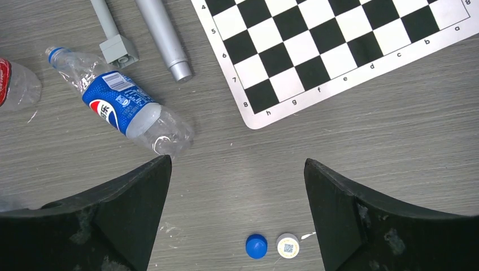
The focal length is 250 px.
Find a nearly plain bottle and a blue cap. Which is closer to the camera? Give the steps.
Nearly plain bottle: at (150, 124), depth ≈ 29.4 cm
Blue cap: at (256, 244), depth ≈ 33.0 cm
Compare the depths: 29.4 < 33.0
Answer: nearly plain bottle
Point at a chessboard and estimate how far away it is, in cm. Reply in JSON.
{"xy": [300, 49], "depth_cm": 32.9}
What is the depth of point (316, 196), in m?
0.125
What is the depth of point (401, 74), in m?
0.318
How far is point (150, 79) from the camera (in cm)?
35.1
